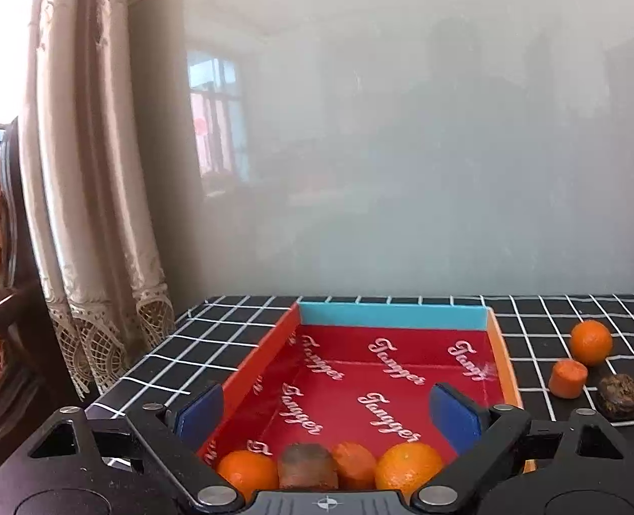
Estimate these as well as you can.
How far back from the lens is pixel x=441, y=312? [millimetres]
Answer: 289
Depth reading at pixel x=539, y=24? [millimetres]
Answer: 355
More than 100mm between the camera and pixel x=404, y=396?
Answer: Yes
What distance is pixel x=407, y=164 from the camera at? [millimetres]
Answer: 461
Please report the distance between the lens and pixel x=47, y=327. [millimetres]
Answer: 527
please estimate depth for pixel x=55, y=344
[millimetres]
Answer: 538
